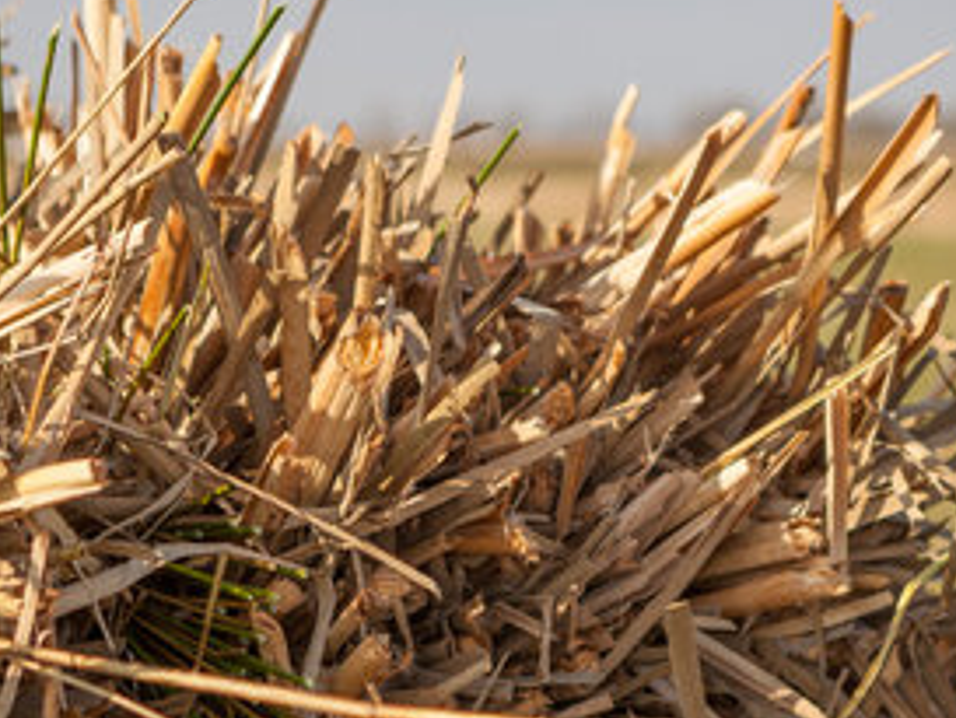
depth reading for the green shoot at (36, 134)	0.883 meters
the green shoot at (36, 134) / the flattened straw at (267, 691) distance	0.221 meters
